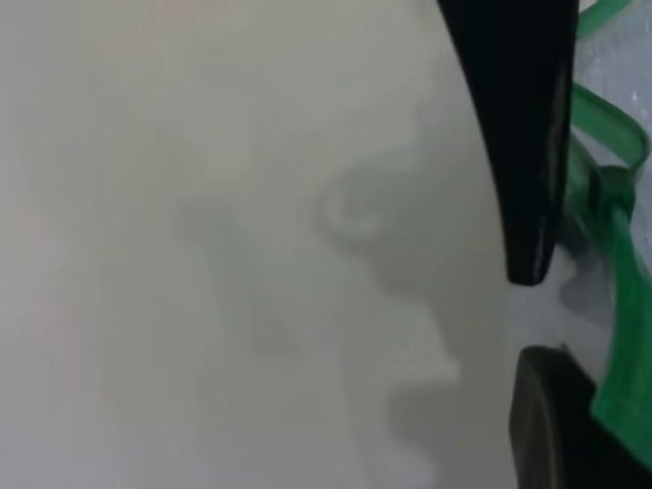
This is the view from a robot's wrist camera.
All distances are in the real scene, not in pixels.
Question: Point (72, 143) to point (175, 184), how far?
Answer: roughly 3.0 inches

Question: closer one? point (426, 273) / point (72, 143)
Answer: point (426, 273)

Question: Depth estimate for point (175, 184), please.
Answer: roughly 14.3 inches

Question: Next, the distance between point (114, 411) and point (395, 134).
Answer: roughly 8.3 inches

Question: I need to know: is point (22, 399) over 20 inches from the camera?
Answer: no

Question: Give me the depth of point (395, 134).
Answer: roughly 13.6 inches

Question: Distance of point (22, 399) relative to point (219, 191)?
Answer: roughly 6.1 inches

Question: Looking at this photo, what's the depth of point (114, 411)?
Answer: roughly 13.0 inches

